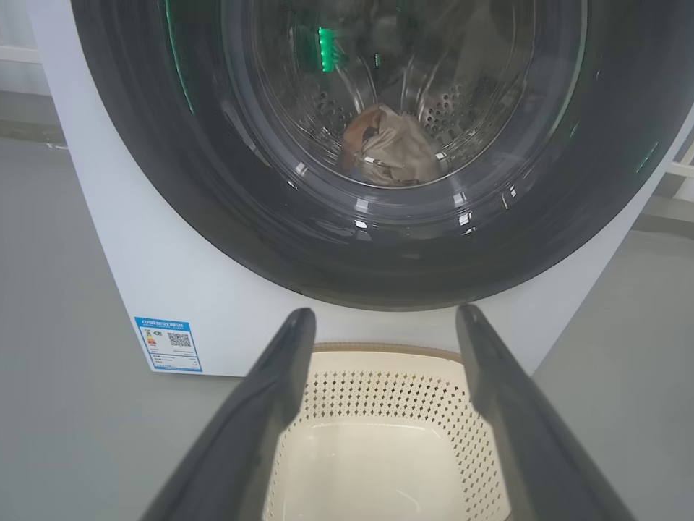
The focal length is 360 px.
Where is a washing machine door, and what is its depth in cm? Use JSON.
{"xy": [397, 267], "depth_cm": 35.8}
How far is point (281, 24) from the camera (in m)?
0.303
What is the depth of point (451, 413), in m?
0.491
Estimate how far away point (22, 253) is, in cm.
64.4
